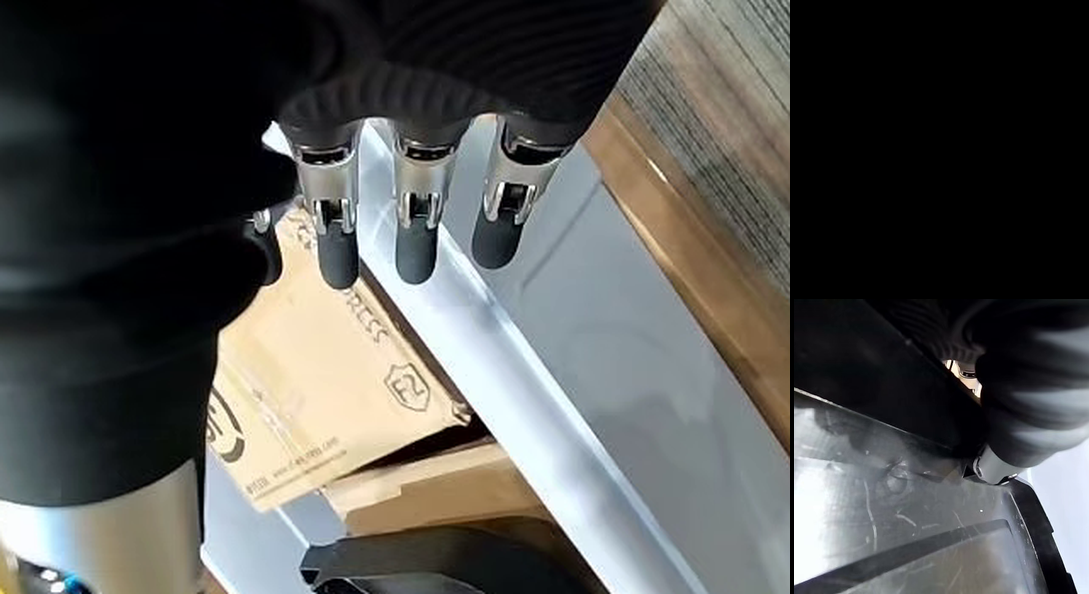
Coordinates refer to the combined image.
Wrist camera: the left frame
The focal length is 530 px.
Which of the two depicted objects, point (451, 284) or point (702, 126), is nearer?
point (451, 284)

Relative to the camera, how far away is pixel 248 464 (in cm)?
40.2

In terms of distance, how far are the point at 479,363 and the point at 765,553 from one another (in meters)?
0.272

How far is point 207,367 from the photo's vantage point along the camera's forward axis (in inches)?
2.61

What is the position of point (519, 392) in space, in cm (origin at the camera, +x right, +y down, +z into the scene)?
(4.4, 3.4, 18.7)

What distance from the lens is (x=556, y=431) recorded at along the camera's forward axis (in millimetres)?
188

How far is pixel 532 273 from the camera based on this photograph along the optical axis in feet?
1.005

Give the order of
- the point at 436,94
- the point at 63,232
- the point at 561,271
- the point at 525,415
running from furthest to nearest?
the point at 561,271 > the point at 525,415 > the point at 436,94 > the point at 63,232

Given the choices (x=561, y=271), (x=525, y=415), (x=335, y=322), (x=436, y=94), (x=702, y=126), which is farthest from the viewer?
(x=702, y=126)

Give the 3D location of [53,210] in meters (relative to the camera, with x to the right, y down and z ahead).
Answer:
(-0.029, -0.007, 0.047)

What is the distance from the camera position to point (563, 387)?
7.63 inches

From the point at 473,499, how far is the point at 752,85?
1.494ft

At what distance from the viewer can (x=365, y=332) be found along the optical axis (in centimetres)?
26.6

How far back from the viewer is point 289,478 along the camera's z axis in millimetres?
378

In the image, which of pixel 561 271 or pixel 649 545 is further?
pixel 561 271

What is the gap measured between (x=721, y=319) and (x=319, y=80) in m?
0.458

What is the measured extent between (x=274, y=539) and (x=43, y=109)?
49.6 centimetres

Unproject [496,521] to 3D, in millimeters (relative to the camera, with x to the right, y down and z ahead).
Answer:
(62, 137, 314)

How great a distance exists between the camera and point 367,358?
0.893 ft

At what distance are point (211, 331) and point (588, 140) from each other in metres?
0.456

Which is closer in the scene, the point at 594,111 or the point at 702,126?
the point at 594,111

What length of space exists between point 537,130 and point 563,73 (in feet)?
0.087

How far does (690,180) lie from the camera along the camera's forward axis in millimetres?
549
